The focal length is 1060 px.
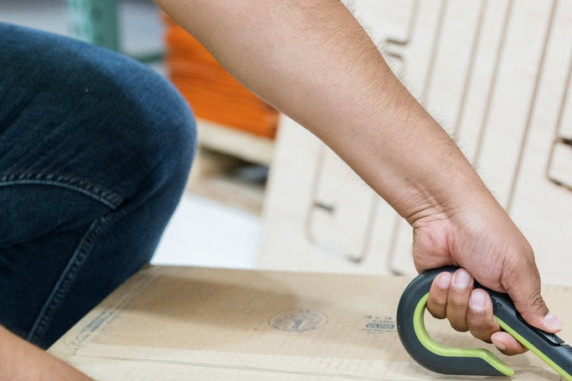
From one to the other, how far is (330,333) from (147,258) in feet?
1.02

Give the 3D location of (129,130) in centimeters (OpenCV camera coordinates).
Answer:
(-15, -6, 103)

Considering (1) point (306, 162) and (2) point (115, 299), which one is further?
(1) point (306, 162)

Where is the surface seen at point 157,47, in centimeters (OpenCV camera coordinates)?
(-34, -38, 287)

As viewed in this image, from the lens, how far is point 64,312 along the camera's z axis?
108 cm

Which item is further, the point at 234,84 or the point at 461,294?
the point at 234,84

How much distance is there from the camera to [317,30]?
2.77 feet

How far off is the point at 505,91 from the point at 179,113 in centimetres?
46

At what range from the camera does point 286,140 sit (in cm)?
162

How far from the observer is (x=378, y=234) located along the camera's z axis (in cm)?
147

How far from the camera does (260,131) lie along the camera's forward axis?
1877 mm

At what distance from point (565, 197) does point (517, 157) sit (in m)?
0.09

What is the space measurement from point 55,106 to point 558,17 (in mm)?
616

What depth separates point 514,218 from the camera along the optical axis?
1.30m

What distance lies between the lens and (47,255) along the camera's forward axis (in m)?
1.06

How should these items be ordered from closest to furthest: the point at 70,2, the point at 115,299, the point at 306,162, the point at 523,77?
the point at 115,299
the point at 523,77
the point at 306,162
the point at 70,2

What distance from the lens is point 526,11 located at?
131 centimetres

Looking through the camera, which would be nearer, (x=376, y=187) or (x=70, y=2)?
(x=376, y=187)

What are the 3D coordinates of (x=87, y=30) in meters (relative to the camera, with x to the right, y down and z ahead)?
(-0.40, -0.32, 2.23)

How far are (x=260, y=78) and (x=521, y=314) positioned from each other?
28 cm

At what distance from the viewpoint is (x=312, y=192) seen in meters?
1.58

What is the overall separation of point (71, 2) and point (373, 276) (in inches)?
57.3

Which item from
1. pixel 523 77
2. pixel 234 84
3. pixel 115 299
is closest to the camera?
pixel 115 299
